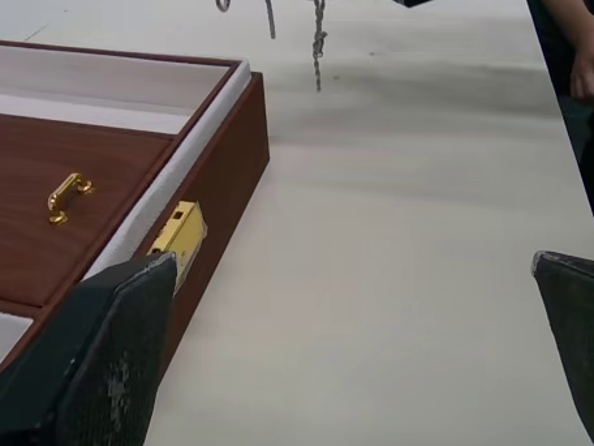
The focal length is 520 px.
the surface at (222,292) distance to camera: 21.0 cm.
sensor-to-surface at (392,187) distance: 25.4 cm.
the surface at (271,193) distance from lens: 25.5 cm.
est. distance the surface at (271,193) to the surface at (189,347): 9.2 cm.
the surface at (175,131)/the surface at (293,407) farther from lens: The surface at (175,131).
